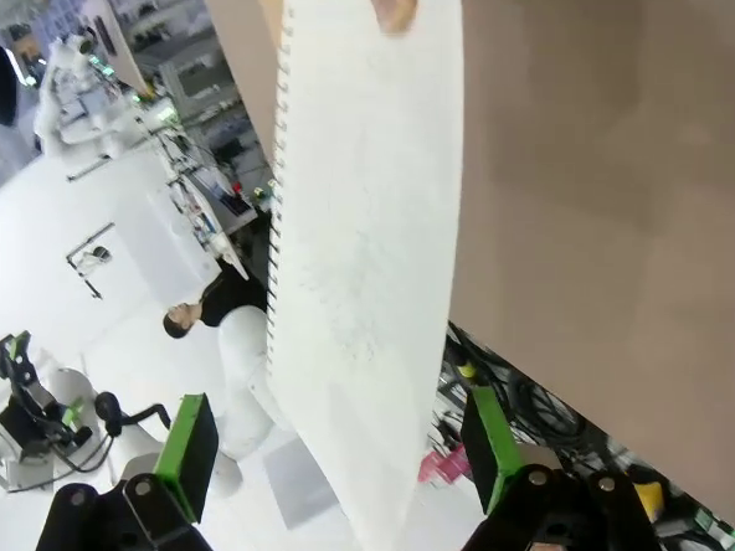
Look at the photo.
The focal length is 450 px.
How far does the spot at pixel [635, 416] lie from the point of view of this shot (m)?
0.340 metres.

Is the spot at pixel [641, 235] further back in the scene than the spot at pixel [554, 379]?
No.

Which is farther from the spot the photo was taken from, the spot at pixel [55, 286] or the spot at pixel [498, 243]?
The spot at pixel [55, 286].

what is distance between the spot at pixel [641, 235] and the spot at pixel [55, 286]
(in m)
3.117 metres.

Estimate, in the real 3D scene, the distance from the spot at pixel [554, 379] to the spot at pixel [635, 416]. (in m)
0.099 metres.

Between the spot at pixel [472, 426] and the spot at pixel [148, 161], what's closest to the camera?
The spot at pixel [472, 426].

